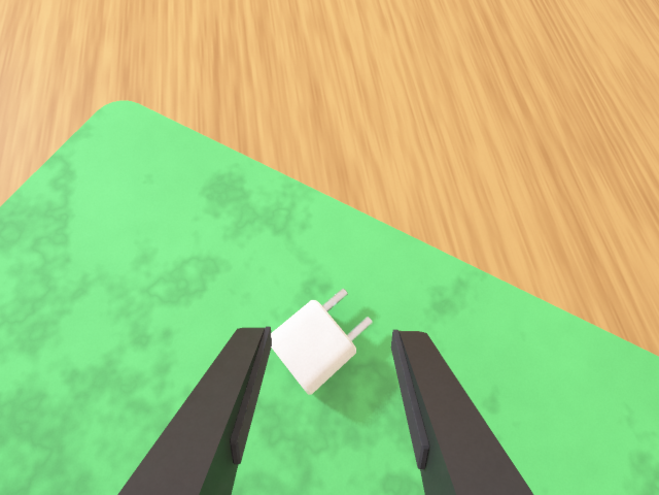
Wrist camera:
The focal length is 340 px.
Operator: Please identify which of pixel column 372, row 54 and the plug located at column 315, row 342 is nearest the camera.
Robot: plug located at column 315, row 342
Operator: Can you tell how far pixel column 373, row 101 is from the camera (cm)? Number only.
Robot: 23.6
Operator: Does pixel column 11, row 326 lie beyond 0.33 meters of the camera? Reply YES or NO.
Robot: NO.
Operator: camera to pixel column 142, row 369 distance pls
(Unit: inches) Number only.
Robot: 6.4
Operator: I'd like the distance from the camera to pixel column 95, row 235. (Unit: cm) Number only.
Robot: 18.4
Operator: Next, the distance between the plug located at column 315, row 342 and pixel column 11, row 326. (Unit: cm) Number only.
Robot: 15.0
